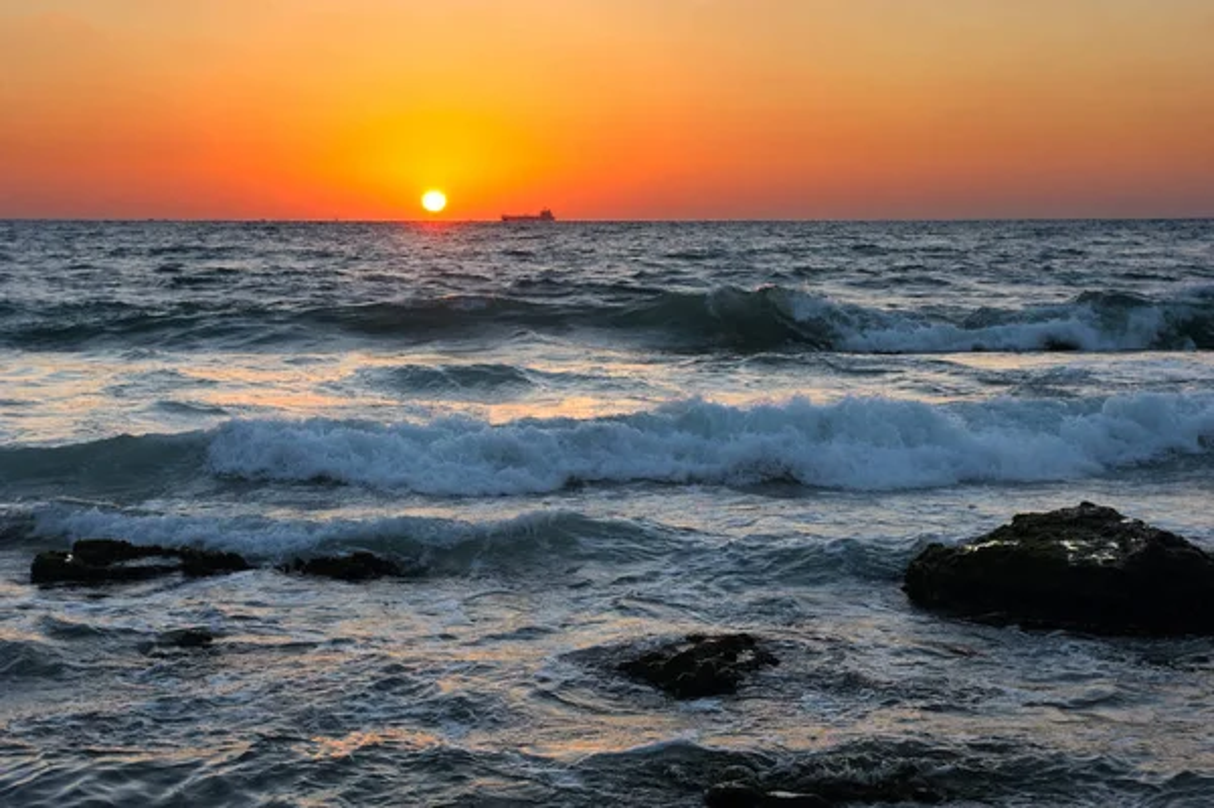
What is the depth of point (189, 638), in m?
7.098
